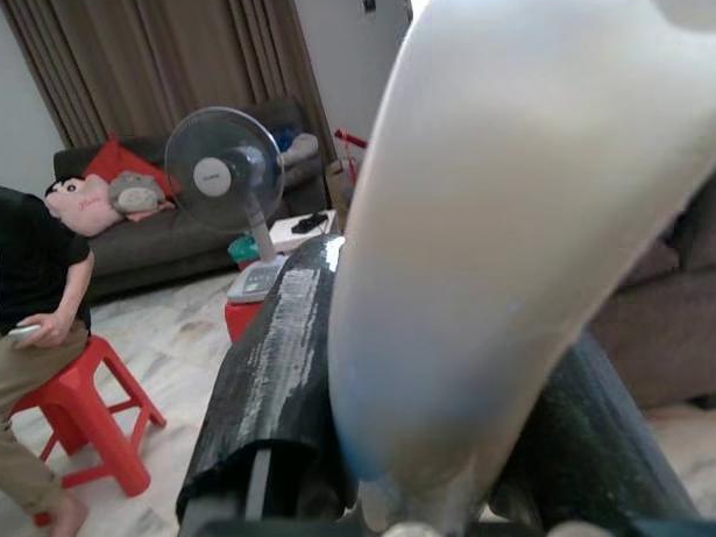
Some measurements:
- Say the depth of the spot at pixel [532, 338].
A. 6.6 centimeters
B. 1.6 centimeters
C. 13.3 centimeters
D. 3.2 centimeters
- A
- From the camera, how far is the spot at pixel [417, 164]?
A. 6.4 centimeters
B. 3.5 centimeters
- A
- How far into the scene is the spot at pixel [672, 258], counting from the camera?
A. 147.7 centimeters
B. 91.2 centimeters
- B
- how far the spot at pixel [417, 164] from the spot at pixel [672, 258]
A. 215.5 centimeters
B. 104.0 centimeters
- B
